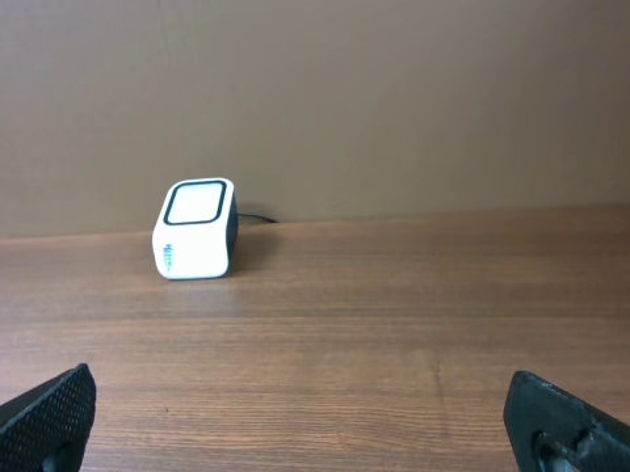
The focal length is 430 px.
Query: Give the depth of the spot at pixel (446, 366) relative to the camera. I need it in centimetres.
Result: 35.2 cm.
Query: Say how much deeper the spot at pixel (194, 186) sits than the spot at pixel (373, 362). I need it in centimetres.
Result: 19.6 cm.
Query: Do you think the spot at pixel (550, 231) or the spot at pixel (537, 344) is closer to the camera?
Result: The spot at pixel (537, 344).
